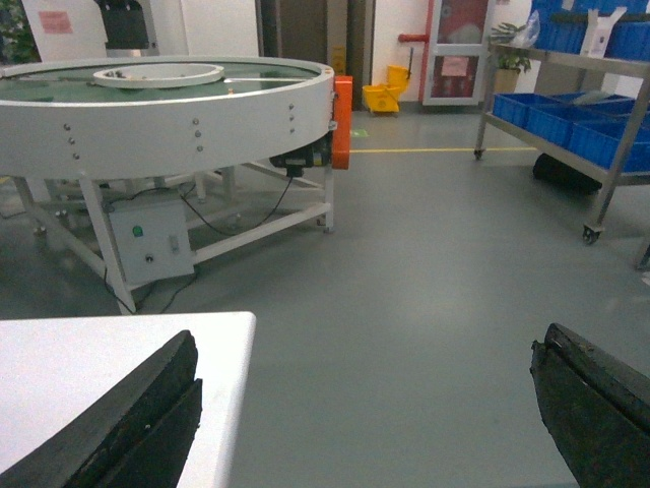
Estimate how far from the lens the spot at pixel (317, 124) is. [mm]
1780 millimetres
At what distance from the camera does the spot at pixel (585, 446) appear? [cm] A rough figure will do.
8 centimetres
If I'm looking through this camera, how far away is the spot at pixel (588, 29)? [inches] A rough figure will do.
94 inches
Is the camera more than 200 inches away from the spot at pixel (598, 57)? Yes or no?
No
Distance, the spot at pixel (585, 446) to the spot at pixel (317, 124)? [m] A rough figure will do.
1.80 metres
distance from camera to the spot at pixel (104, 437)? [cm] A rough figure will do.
7 centimetres
